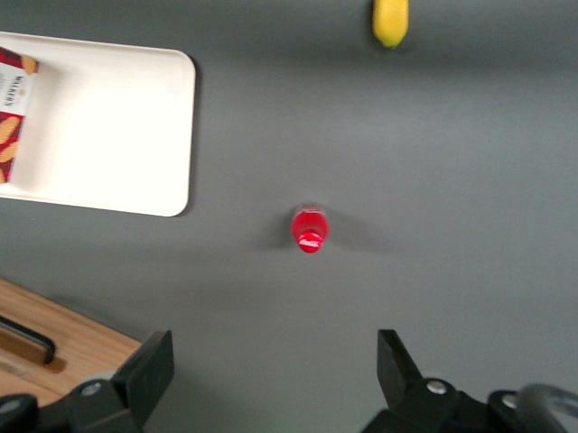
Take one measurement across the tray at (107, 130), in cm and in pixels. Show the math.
Physical size ≈ 27.8 cm
Opposite edges: (26, 118), (191, 135)
Size in the image = √((191 - 26)² + (135 - 118)²) = 166 px
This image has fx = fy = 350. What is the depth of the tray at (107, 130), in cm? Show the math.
Depth = focal length · physical size / size in the image = 350 · 27.8 / 166 = 58.6 cm
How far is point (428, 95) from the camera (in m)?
0.55
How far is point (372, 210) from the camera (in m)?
0.58
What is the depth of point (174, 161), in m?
0.57
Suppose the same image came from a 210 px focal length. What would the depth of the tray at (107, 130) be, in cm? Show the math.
Depth = focal length · physical size / size in the image = 210 · 27.8 / 166 = 35.2 cm
